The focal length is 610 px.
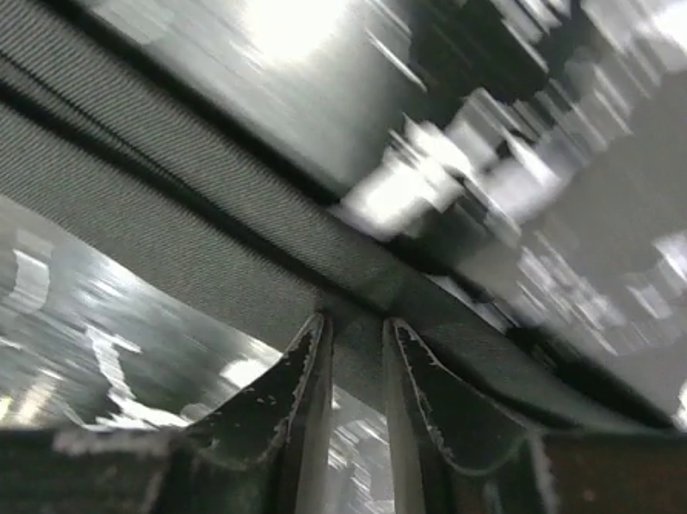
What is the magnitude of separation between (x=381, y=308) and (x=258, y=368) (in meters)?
0.052

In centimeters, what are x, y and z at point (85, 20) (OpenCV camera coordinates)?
(-4.7, -4.3, 10.9)

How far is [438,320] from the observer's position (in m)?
0.144

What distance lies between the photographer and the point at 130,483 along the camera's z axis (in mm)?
39

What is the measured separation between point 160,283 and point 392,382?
0.065 meters

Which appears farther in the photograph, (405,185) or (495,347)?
(495,347)

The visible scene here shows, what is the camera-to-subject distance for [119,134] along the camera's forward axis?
12.6 centimetres

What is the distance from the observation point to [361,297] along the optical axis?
5.72 inches

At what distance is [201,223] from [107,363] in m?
0.084

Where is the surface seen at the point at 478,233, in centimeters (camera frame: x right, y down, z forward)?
(2.8, -0.5, 12.4)

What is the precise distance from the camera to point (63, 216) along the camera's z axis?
147 millimetres

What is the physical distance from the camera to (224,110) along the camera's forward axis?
0.382 ft

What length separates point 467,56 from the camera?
98 mm

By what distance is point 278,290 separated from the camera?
14.9 centimetres

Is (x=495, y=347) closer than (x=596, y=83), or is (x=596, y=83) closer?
(x=596, y=83)

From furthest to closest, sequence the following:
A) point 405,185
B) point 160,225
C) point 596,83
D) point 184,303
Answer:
1. point 184,303
2. point 160,225
3. point 405,185
4. point 596,83

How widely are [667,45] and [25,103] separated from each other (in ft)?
0.399

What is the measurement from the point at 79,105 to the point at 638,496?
123 mm

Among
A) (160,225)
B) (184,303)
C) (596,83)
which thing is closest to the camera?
(596,83)

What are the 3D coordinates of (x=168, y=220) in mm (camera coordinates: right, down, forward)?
(-40, -8, 140)

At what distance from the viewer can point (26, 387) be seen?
22.2 centimetres
